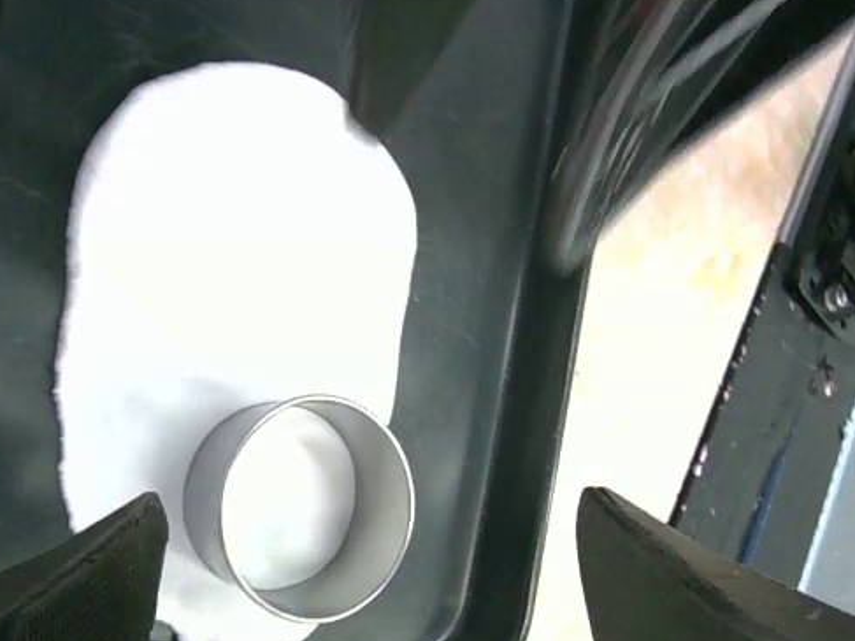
Is the white dough seen at (241, 216) on the gripper's line, within 3 centimeters? (Y/N)
Answer: N
From the fingertips, how far forward (along the gripper axis) is the white dough seen at (241, 216)? [centimeters] Digits only.
Answer: 12.7
